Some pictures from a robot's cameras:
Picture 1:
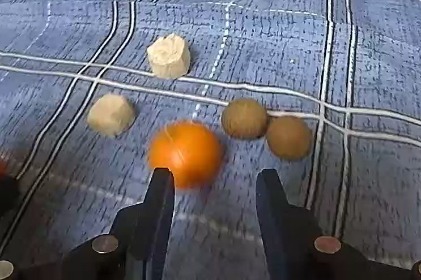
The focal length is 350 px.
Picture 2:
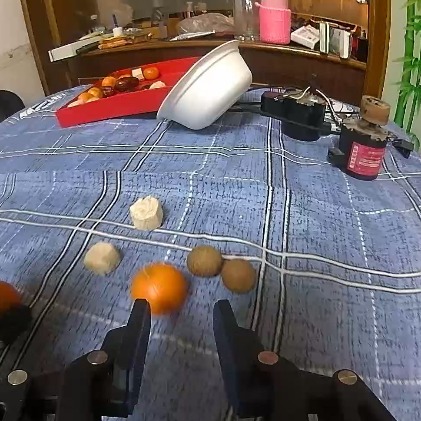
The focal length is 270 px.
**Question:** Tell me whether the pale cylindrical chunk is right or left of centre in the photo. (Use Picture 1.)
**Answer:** left

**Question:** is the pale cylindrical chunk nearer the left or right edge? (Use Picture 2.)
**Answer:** left

